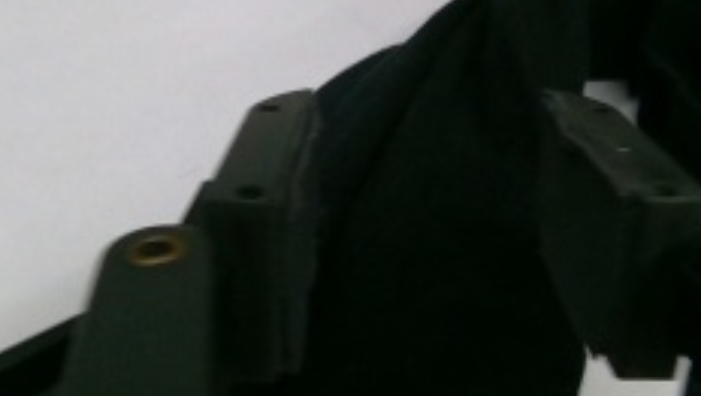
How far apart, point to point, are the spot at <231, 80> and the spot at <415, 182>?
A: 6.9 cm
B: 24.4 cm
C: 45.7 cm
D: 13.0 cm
A
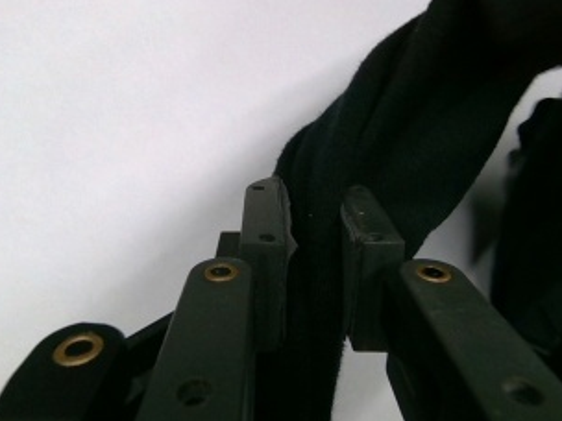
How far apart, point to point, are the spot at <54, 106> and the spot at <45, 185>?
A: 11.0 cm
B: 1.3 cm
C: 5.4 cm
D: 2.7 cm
C
